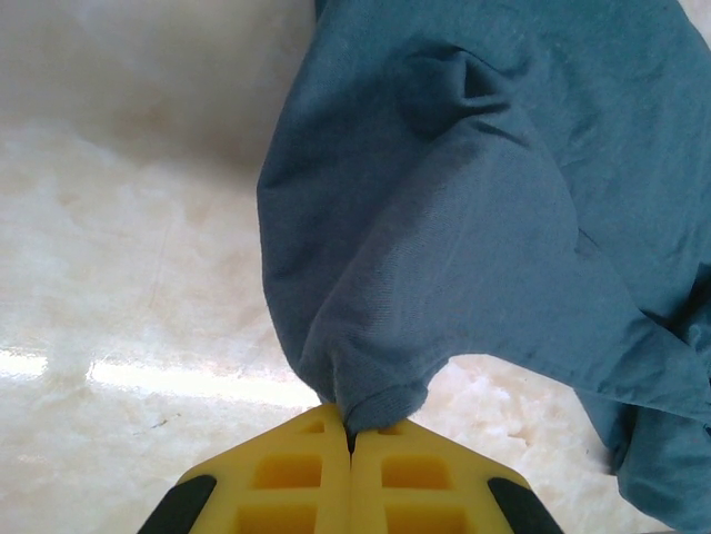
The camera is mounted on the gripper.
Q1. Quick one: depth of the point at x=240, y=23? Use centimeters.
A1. About 16.0 centimeters.

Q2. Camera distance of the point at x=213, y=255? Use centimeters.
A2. About 17.6 centimeters.

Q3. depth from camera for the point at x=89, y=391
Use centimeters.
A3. About 16.8 centimeters.

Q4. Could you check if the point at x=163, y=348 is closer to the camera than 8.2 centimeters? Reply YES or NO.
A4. NO.

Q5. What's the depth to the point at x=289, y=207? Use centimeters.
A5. About 16.4 centimeters.

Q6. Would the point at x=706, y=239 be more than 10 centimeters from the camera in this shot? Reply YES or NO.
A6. YES.

